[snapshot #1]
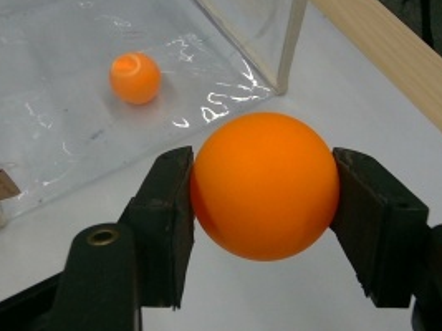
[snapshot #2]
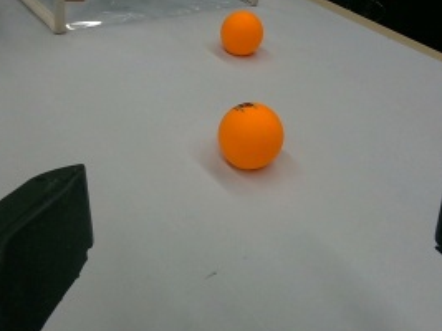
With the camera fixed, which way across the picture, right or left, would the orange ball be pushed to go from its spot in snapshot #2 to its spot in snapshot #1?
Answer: Left.
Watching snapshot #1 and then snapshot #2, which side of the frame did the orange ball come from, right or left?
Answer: Left.
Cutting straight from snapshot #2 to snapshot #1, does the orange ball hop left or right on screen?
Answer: Left.
